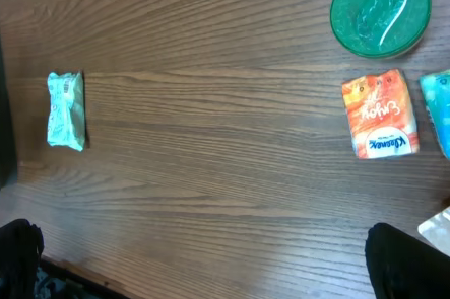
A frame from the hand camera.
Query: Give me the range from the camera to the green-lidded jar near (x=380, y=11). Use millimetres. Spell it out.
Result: two hundred thirty-three millimetres
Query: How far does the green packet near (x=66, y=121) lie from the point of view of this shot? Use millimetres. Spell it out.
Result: five hundred thirty millimetres
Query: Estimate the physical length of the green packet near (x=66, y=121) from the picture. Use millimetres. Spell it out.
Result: one hundred sixteen millimetres
